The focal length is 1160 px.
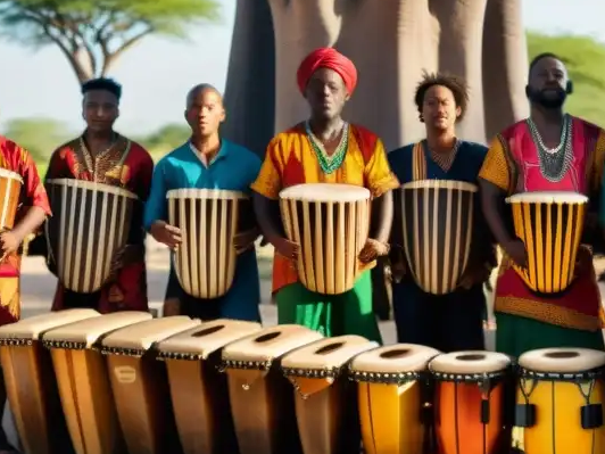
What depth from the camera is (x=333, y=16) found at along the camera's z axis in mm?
10418

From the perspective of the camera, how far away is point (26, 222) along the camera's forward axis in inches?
220

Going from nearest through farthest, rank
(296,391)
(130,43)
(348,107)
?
(296,391) → (348,107) → (130,43)

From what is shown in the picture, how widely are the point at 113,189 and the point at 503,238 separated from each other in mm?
1911

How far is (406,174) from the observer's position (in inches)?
216

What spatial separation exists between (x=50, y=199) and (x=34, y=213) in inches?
6.3

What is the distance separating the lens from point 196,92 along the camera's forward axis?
5.55 metres

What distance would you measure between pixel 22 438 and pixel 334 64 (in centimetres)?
224

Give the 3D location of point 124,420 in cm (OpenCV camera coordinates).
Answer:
(-79, 86, 528)

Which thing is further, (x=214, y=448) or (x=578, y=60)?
(x=578, y=60)

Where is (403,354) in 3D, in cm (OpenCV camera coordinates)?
(42, 54, 491)

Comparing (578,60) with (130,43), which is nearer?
(130,43)

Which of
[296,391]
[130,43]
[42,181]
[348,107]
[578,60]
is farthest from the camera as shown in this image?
[578,60]

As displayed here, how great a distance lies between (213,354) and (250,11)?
8.56 meters

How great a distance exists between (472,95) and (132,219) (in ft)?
18.1

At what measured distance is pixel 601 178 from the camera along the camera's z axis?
5.11m

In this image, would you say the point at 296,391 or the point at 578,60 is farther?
the point at 578,60

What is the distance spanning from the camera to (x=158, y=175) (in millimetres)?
5603

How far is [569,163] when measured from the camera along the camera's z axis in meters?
5.05

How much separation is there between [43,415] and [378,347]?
61.2 inches

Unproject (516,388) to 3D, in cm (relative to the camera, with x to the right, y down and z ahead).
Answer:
(87, 66, 471)

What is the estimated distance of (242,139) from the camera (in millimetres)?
12854

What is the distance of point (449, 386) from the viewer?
470cm
